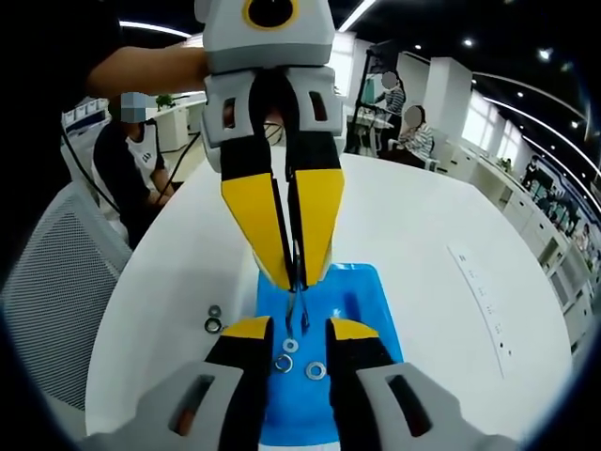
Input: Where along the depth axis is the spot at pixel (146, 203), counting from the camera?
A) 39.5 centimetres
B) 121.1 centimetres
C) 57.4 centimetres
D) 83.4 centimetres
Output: C) 57.4 centimetres
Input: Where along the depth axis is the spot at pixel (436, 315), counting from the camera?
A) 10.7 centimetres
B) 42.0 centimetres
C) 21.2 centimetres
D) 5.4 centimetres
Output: C) 21.2 centimetres
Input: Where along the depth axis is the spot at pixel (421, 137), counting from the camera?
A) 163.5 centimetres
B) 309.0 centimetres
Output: A) 163.5 centimetres
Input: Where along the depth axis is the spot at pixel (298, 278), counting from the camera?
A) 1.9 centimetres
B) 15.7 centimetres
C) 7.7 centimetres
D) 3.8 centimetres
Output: C) 7.7 centimetres
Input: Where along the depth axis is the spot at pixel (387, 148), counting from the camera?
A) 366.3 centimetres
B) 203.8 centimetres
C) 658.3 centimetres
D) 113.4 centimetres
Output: B) 203.8 centimetres
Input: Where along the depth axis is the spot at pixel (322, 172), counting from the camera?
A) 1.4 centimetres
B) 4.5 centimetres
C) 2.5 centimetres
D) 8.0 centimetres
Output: D) 8.0 centimetres
